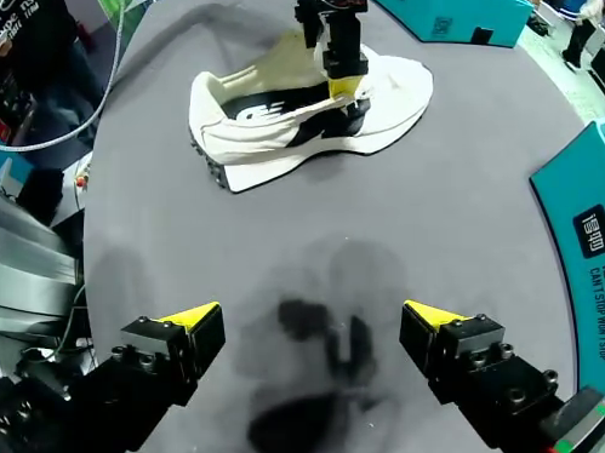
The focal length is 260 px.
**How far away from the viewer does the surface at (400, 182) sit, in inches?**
10.3

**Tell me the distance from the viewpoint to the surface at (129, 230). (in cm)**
27.4

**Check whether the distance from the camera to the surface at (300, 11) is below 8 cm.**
nope

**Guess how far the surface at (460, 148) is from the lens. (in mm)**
268

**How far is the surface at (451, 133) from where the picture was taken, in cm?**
27.5

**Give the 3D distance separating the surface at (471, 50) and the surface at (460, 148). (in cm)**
28.0

